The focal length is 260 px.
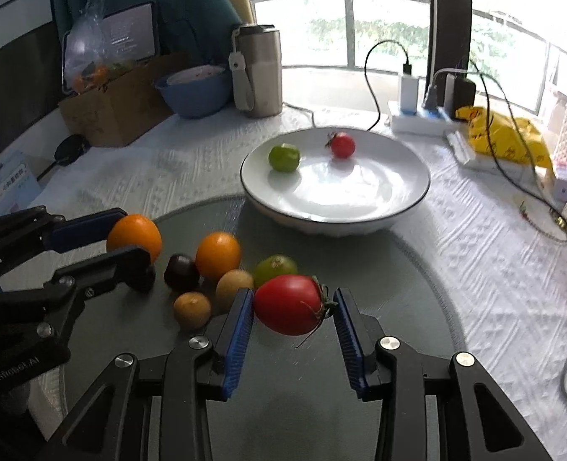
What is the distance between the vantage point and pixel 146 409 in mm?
58

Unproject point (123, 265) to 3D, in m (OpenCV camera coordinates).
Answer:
(-0.081, 0.018, 0.112)

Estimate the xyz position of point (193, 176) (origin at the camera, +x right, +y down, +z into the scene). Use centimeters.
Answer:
(-11.0, -6.5, 29.8)

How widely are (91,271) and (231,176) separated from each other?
212mm

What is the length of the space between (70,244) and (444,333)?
9.44 inches

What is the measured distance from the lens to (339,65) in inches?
61.77

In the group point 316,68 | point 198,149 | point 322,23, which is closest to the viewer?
point 198,149

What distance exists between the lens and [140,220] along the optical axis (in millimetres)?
130

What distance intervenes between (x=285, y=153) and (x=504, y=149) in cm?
26.6

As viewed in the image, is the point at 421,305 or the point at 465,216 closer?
the point at 421,305

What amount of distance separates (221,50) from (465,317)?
0.539m

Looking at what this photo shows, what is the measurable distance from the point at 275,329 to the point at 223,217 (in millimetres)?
148

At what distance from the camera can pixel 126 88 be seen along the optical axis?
0.352 m

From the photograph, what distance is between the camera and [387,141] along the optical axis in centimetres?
26.1

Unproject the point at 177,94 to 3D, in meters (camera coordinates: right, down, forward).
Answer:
(-0.188, -0.237, 0.383)

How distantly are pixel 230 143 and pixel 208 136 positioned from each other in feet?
0.185

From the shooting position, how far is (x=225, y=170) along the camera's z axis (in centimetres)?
29.9

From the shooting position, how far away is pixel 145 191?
11.45 inches

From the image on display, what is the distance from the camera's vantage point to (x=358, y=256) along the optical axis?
18.8cm

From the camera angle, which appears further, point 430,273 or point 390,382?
point 430,273

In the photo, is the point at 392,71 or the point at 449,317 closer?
the point at 449,317

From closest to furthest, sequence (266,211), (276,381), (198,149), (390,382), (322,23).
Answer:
(390,382) → (276,381) → (266,211) → (198,149) → (322,23)

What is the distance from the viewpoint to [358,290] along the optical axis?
0.168 meters
